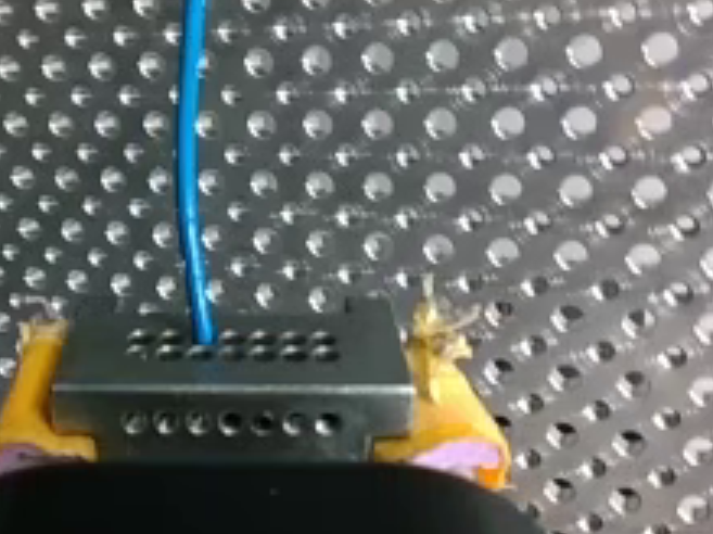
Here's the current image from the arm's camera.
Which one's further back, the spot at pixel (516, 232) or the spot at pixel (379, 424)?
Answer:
The spot at pixel (516, 232)
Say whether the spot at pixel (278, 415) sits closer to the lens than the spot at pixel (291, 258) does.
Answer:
Yep
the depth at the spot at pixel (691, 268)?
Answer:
Roughly 30 centimeters
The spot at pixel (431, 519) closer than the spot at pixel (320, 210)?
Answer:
Yep
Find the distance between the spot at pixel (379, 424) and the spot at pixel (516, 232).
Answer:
Roughly 21 centimeters
